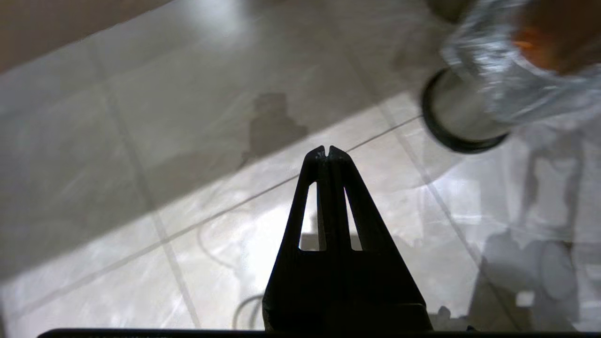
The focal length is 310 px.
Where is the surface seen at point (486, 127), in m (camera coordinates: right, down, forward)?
(0.382, -0.095, 0.625)

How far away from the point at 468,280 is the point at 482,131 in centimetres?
32.5

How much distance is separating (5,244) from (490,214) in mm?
1117

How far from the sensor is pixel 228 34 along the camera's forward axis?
2.709 ft

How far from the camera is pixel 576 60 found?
1.488 ft

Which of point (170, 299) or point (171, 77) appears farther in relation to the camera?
point (171, 77)

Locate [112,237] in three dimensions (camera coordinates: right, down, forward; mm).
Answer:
(-434, 145, 693)

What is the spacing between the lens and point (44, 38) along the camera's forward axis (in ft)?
2.729

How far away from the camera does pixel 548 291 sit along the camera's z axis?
65.6 cm

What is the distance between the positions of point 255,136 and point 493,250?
608mm

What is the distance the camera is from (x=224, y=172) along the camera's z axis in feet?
2.378

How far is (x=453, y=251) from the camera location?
0.678 meters

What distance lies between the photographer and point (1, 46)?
2.718 ft

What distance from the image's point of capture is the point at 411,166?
2.387 feet

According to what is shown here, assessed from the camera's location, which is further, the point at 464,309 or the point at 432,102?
the point at 432,102

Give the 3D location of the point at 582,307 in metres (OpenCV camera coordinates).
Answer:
(0.601, 0.285, 0.648)

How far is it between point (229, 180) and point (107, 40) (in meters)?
0.534

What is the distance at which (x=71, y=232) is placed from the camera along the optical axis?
69.8 centimetres

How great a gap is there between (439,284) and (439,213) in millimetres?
155

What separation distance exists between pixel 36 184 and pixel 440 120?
0.982 meters
